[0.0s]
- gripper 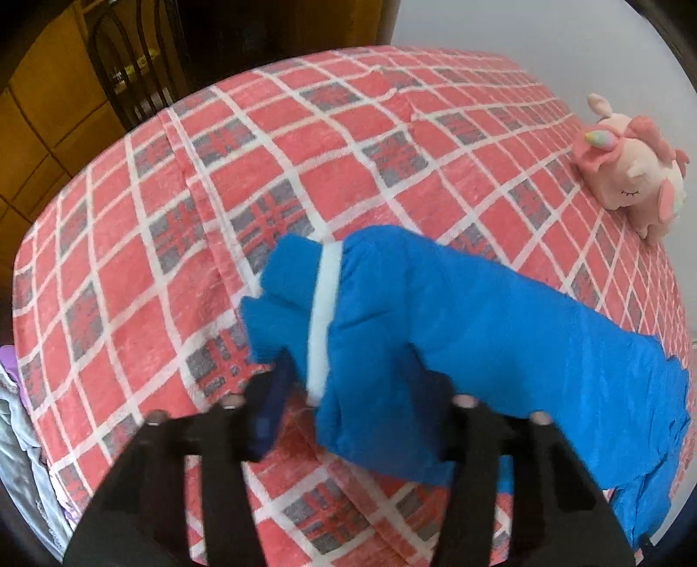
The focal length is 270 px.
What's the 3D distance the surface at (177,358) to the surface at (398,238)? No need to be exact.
5 inches
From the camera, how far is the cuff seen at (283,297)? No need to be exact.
5 inches
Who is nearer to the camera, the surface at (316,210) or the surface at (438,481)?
the surface at (438,481)
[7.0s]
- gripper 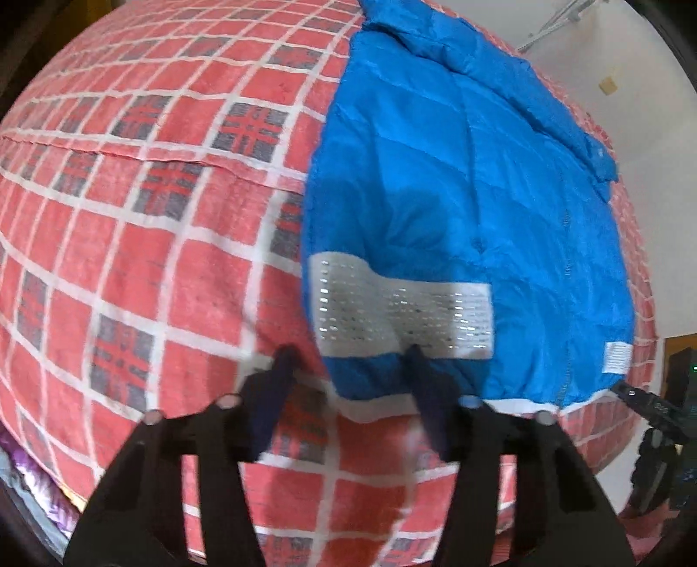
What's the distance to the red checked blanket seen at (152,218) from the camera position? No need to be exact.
4 inches
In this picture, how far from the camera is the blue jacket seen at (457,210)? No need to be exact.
5 inches
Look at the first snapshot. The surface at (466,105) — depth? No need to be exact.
9 inches
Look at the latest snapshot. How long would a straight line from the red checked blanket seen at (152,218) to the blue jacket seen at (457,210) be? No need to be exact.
7 inches
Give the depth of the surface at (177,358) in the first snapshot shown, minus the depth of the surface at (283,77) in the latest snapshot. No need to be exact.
-1 inch
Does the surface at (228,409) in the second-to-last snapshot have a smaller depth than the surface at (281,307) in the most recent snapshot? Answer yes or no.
yes
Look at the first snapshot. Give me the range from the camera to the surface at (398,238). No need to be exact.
5 inches
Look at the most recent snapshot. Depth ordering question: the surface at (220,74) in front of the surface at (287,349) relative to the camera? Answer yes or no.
no
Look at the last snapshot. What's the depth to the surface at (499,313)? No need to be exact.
5 inches
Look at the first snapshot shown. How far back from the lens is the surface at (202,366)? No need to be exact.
5 inches
